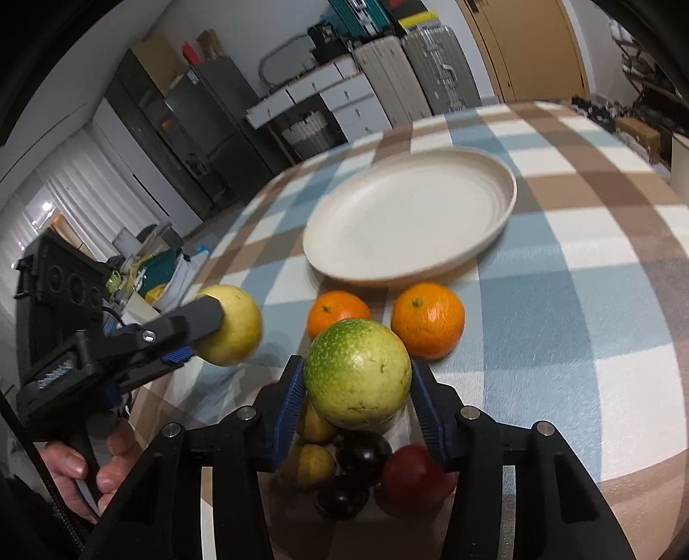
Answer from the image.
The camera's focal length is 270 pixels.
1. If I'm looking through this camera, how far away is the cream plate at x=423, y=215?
22.5 centimeters.
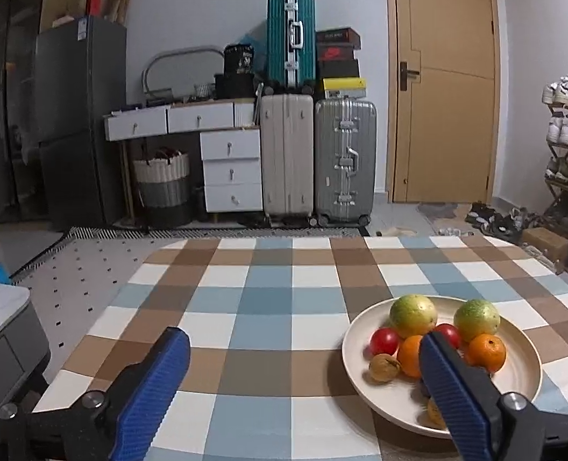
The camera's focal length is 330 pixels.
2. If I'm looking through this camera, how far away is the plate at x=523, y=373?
24.4 centimeters.
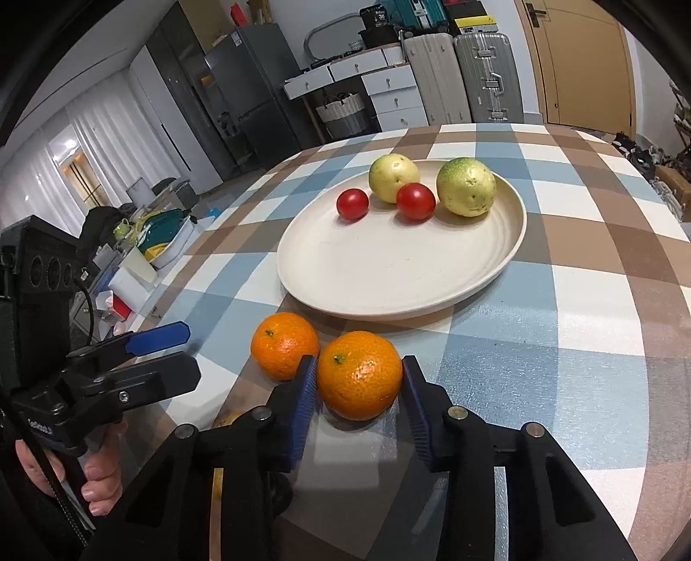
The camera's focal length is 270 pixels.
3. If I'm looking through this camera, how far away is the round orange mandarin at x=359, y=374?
10.2 centimeters.
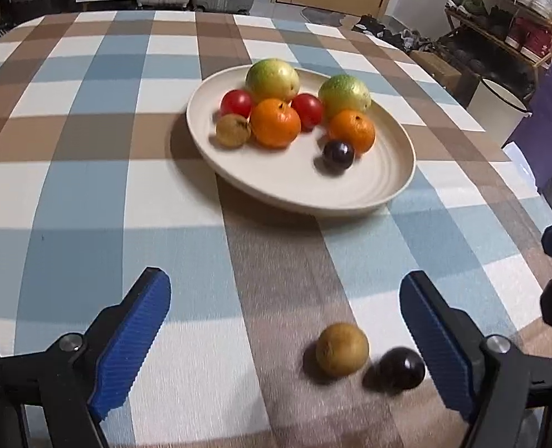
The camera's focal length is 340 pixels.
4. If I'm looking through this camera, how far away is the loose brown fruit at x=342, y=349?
16.9 centimeters.
